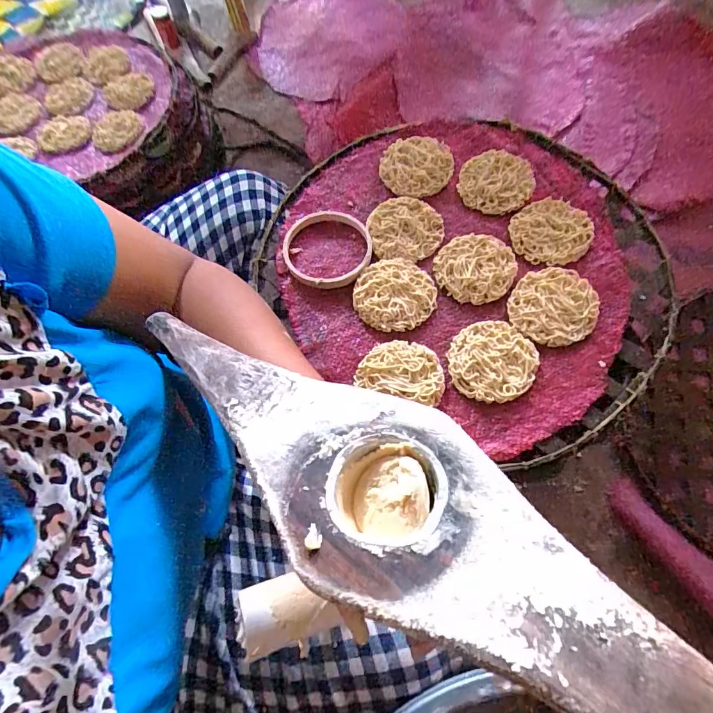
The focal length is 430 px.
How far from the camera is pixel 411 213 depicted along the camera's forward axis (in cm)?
44.1

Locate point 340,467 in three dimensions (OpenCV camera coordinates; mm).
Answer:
(-6, 38, 147)

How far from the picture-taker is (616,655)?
10.6 cm

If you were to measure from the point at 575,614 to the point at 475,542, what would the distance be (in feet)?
0.096

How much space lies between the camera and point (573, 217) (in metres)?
0.423

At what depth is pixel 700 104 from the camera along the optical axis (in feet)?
2.368

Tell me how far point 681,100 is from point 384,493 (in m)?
0.925

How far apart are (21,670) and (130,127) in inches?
26.67

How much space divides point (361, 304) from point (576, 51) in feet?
2.328

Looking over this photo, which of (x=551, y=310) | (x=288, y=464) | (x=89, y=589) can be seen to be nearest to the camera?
(x=288, y=464)

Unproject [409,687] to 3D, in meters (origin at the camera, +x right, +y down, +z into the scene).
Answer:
(0.041, 0.255, 0.328)

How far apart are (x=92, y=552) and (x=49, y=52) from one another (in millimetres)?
839

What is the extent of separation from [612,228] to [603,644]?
0.416 meters

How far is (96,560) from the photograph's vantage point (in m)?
0.233

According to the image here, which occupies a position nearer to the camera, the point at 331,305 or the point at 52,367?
the point at 52,367

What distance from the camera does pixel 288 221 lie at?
454 mm

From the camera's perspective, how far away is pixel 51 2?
0.934m

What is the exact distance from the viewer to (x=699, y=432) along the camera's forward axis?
1.809 feet

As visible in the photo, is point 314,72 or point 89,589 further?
point 314,72

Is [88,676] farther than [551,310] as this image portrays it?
No

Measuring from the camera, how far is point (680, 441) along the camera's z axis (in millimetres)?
546

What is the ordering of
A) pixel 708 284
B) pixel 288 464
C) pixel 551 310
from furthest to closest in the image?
1. pixel 708 284
2. pixel 551 310
3. pixel 288 464

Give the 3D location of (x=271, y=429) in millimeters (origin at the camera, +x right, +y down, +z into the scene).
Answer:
(-32, 27, 158)
